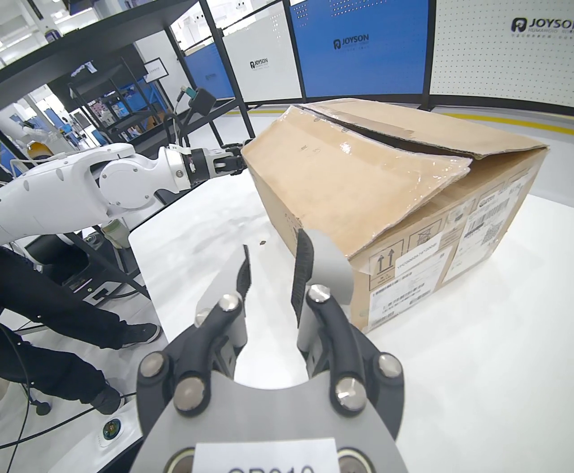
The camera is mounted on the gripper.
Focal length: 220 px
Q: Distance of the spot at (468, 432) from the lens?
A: That's 18.8 cm.
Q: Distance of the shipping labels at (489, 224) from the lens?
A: That's 21.7 cm.
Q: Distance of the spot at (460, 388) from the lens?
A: That's 21.2 cm.
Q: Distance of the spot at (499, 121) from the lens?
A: That's 147.1 cm.
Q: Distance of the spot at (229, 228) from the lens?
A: That's 50.9 cm.
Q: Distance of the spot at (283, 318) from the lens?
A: That's 32.0 cm.
